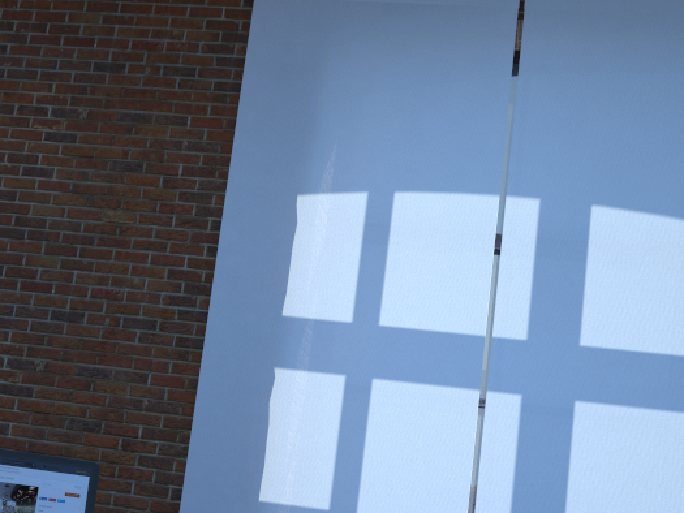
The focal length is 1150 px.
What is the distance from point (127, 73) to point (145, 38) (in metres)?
0.21

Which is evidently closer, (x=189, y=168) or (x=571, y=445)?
(x=571, y=445)

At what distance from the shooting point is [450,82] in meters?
5.62

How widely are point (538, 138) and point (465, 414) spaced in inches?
52.9

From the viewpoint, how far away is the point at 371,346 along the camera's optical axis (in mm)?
5365

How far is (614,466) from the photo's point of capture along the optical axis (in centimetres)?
511

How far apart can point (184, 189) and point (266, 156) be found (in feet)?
1.49

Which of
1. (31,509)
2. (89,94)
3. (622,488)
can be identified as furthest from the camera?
(89,94)

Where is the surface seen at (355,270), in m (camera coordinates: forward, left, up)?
(5.46, -0.06, -0.07)

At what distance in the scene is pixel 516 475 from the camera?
5149 millimetres

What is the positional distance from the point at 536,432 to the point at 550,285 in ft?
2.21

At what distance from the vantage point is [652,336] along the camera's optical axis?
5.22m

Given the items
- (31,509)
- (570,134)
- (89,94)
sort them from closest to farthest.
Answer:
(31,509) < (570,134) < (89,94)

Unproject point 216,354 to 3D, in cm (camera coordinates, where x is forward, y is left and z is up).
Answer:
(544, 59, -47)

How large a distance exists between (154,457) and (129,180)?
4.60 ft

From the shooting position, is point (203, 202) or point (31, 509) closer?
point (31, 509)

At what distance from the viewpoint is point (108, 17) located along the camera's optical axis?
6.02 metres

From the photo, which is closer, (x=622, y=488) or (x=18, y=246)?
(x=622, y=488)

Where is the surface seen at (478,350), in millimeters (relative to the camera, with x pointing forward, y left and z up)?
(5298, -621, -432)

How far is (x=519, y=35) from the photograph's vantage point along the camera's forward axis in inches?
234

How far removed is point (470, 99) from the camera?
18.3ft

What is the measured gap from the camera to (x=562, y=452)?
5.15 m

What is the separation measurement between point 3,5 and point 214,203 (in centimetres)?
165
